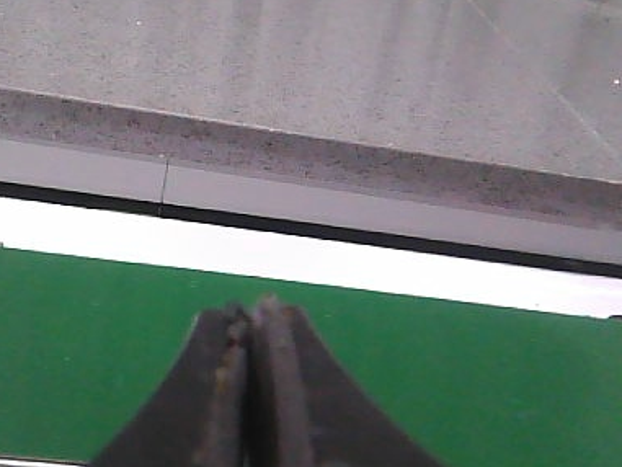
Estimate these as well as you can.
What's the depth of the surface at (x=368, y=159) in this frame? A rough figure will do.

Maybe 64 cm.

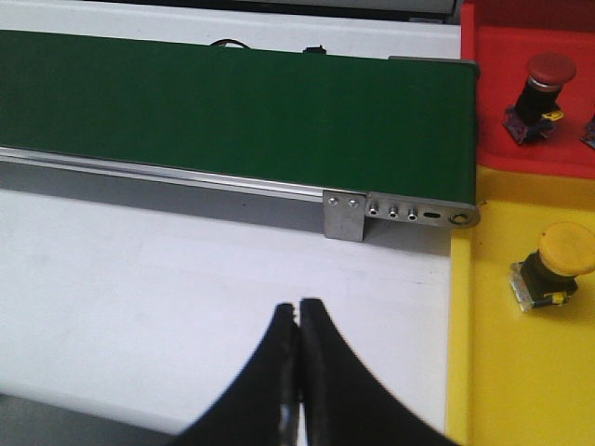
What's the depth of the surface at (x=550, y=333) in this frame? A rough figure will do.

Maybe 34 cm.

